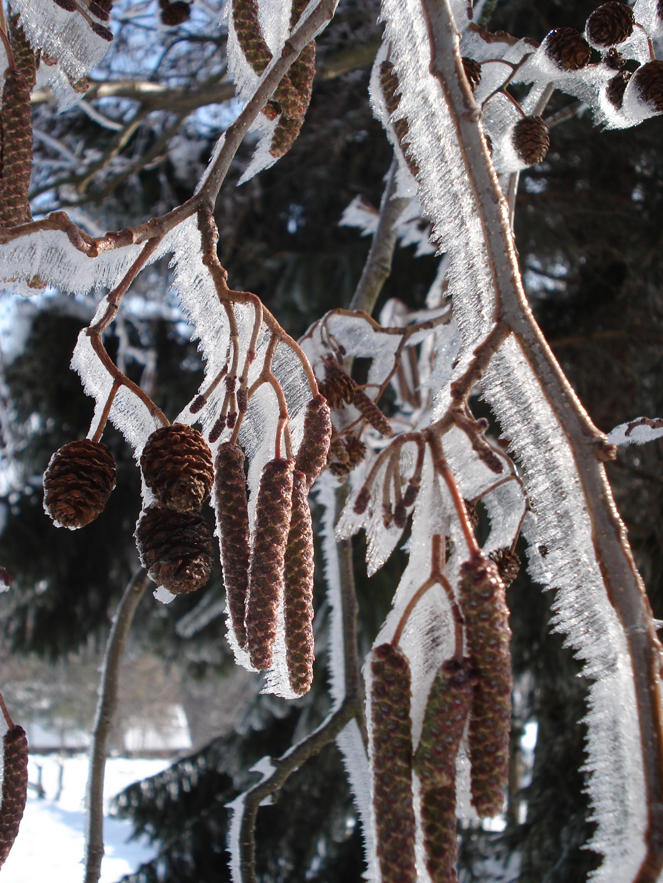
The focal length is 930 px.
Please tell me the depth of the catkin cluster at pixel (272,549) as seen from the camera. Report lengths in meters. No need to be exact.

It's about 0.19 meters away.

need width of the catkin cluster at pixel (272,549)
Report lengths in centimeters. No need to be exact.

I'd estimate 2 centimeters.

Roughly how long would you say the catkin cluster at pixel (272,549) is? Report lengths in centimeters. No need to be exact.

around 6 centimeters

